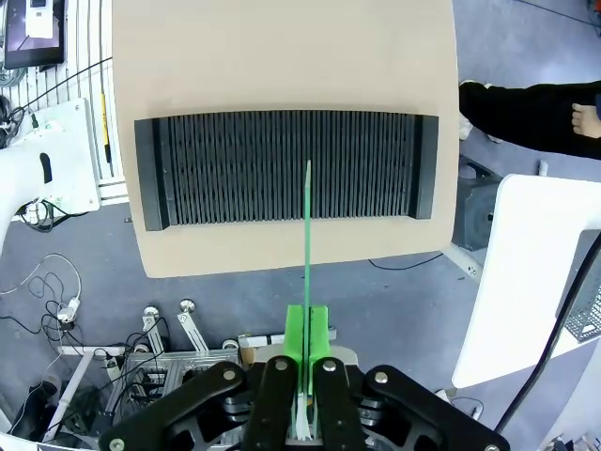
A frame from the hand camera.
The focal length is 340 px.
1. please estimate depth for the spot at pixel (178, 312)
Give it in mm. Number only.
1604
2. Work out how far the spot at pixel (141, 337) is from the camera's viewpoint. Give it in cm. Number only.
158.7
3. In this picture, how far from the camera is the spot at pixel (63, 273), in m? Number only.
1.457
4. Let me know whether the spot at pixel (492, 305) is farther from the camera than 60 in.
no
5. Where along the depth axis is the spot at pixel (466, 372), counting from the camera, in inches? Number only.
31.7
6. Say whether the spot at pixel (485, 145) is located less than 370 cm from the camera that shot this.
yes
